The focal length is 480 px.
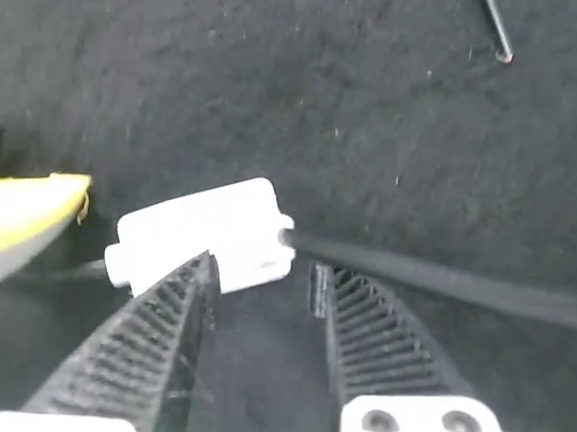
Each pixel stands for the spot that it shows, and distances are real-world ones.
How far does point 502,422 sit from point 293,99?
0.125 m

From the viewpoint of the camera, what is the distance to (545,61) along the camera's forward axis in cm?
16.8

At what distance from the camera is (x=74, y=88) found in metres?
0.172

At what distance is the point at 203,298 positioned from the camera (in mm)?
119

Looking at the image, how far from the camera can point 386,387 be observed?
0.087m

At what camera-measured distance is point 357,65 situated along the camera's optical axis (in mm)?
170

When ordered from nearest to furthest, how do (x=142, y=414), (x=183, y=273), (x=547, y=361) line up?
(x=142, y=414) → (x=183, y=273) → (x=547, y=361)

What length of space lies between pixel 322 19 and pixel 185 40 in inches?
1.94

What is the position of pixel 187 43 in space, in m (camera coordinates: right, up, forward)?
(-0.036, 0.062, 0.172)

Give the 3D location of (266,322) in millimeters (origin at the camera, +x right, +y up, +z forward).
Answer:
(-8, -36, 164)

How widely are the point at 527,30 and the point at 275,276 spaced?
120 mm

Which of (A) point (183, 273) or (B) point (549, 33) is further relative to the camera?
(B) point (549, 33)

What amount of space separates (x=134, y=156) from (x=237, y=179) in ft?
0.124

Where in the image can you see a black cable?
[429,276]

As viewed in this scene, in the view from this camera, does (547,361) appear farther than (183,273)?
Yes

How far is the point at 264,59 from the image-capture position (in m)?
0.171

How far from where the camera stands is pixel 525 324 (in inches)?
6.34

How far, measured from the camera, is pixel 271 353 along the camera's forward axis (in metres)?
0.163
